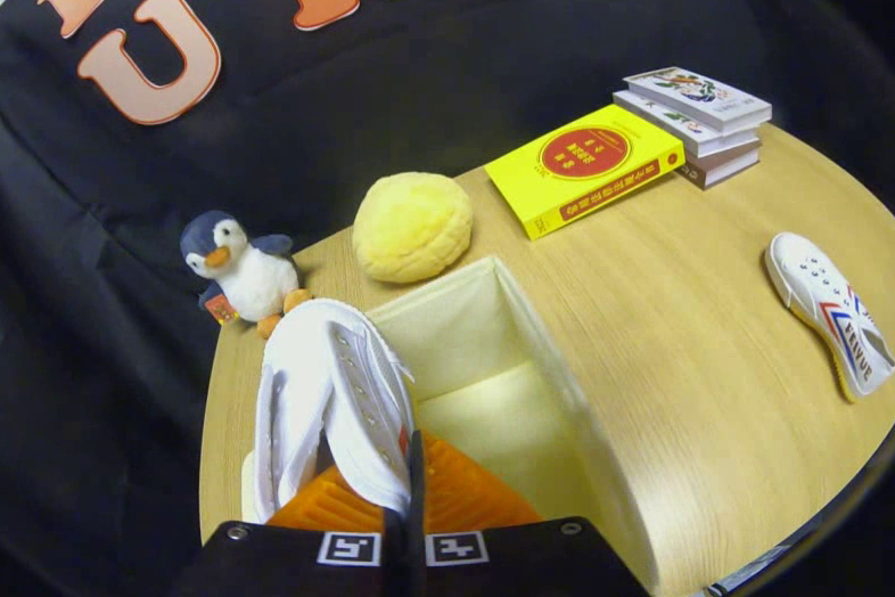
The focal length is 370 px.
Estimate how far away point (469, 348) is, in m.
0.307
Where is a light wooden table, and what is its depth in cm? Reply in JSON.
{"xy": [711, 392], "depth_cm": 23.1}
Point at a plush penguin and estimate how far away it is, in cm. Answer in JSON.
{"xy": [240, 268], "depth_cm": 52.3}
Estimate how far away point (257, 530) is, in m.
0.064
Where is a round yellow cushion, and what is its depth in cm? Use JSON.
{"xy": [412, 227], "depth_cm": 43.5}
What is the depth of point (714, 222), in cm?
34.1
